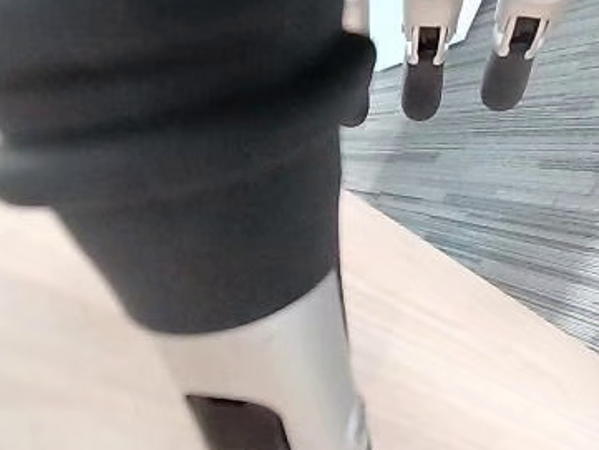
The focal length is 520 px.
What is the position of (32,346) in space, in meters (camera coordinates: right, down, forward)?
(-0.041, 0.019, 0.081)

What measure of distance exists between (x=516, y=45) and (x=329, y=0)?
4.87 inches

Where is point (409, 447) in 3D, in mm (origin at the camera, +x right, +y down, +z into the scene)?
(24, 48, 110)

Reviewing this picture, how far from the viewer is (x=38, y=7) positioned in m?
0.05

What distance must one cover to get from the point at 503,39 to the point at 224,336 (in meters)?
0.14

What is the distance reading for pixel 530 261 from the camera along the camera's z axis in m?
0.74

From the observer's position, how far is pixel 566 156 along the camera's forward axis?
2.473 feet

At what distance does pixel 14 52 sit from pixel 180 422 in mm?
62

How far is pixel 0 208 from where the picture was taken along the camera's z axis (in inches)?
3.47

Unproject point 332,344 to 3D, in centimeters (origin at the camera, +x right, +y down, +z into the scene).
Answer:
(0.5, 1.7, 7.2)

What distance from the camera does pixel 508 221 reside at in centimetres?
78.7

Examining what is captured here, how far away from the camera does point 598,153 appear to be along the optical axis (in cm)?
72.0

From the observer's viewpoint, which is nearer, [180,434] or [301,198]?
[301,198]

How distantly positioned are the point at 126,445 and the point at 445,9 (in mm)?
148

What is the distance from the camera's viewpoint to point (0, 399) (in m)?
0.07

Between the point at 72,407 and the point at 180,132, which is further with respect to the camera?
the point at 72,407

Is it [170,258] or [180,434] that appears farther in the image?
[180,434]

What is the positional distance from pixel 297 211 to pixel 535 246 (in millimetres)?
763

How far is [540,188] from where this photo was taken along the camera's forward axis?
2.522 feet

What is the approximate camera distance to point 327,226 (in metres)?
0.07
